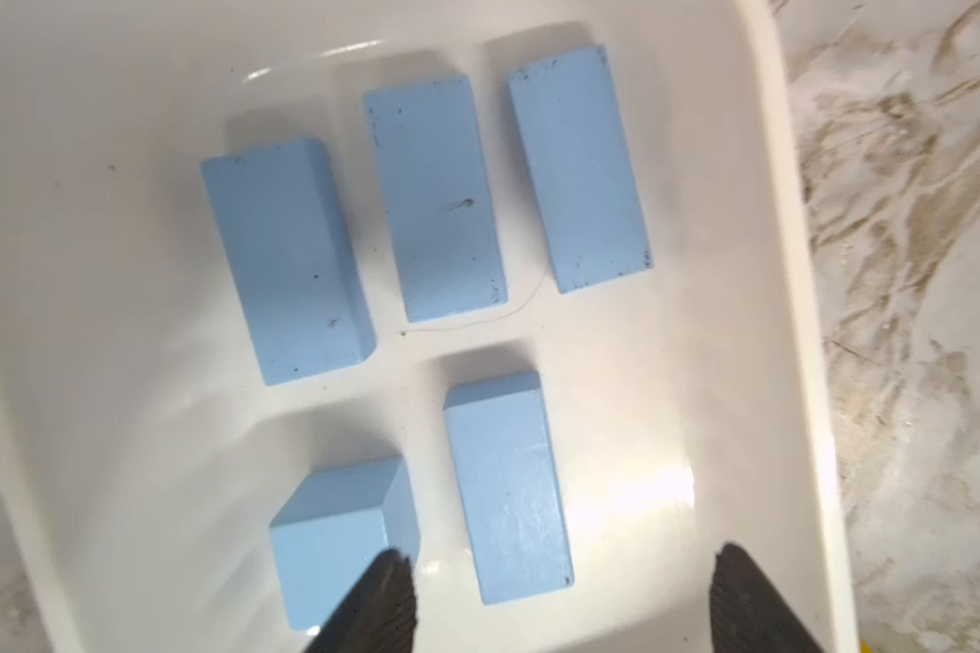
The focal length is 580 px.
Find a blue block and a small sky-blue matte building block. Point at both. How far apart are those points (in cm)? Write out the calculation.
Blue block: at (565, 104), depth ~ 15.9 cm
Small sky-blue matte building block: at (422, 118), depth ~ 15.5 cm
Offset in the image plane ~ 3.9 cm
Depth offset = 15.9 - 15.5 = 0.4 cm
Total distance = sqrt(offset in the image plane**2 + depth offset**2) = sqrt(3.9**2 + 0.4**2) = 3.9 cm
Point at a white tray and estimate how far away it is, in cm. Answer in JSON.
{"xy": [187, 21], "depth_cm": 13.0}
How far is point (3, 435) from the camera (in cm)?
10.9
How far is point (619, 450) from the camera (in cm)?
18.6
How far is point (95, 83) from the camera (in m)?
0.126
